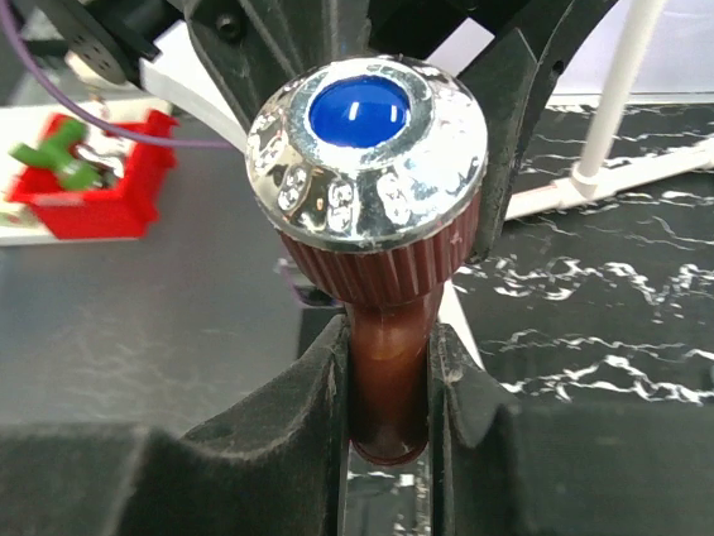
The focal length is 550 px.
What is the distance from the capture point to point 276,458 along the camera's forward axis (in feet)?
0.22

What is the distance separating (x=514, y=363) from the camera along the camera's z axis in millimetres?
523

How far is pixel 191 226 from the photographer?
668 mm

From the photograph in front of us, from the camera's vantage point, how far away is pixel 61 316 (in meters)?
0.64

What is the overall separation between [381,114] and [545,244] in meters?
0.54

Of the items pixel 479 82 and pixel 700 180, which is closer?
pixel 479 82

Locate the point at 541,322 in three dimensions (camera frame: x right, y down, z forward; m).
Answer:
(0.188, 0.056, 0.539)

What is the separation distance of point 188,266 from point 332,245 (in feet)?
1.93

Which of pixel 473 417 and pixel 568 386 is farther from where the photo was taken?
pixel 568 386

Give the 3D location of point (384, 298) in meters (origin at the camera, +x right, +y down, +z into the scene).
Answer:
(0.005, 0.005, 0.095)

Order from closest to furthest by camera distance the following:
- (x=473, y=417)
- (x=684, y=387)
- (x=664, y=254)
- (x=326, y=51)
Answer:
(x=473, y=417) < (x=326, y=51) < (x=684, y=387) < (x=664, y=254)

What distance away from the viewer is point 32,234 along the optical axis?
0.67 metres

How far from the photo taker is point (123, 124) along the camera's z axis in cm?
68.8

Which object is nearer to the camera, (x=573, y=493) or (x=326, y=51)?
(x=573, y=493)

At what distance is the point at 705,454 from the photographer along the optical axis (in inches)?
1.19

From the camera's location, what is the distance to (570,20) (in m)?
0.19

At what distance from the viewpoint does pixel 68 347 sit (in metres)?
0.61

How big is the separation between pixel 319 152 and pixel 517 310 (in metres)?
0.50

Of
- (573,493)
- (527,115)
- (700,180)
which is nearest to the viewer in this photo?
(573,493)

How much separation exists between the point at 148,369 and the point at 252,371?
10.9cm

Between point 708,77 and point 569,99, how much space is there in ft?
0.61

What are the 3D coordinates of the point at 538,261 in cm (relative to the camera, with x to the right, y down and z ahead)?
(19.7, -0.8, 57.5)

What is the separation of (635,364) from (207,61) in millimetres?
483
